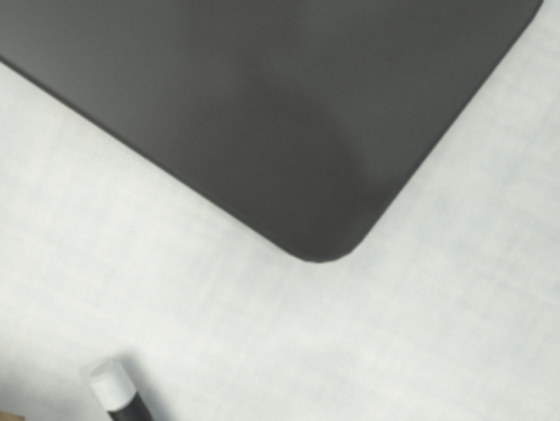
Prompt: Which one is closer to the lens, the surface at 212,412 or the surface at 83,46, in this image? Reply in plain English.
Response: The surface at 83,46, it seems.

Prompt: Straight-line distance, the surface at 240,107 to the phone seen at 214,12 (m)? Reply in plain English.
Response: They're about 0.019 m apart.

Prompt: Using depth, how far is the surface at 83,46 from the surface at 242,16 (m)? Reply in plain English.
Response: I'd say 0.031 m.

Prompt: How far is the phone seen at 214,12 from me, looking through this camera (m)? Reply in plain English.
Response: 0.131 m, roughly.

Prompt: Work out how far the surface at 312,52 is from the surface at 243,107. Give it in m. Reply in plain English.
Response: Around 0.017 m.

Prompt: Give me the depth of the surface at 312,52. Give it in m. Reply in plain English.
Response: 0.134 m.

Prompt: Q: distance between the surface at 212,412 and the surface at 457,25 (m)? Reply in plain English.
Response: Approximately 0.101 m.

